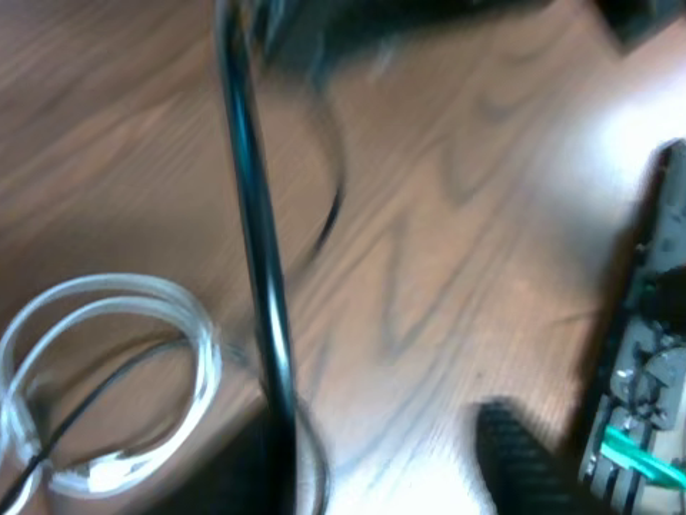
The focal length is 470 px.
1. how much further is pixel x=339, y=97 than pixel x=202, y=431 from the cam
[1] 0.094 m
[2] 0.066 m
[1]
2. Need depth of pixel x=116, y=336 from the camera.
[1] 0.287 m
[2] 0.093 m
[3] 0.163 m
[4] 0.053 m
[1]
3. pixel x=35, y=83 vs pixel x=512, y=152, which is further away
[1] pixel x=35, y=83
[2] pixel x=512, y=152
[2]
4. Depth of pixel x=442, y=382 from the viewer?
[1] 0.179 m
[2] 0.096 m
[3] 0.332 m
[3]
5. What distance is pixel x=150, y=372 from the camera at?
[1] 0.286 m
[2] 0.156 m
[1]
